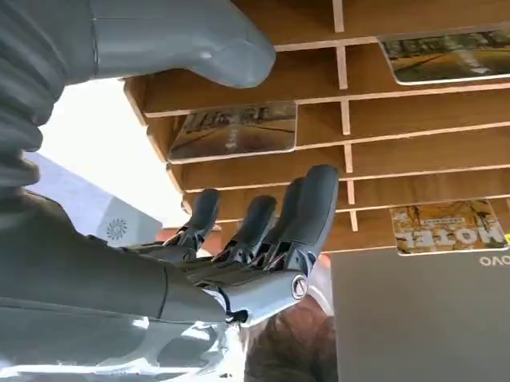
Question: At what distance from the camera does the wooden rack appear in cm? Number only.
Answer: 18.3

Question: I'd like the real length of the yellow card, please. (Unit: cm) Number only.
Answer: 5.4

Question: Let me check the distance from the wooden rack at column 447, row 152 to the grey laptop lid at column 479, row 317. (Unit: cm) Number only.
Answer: 20.2

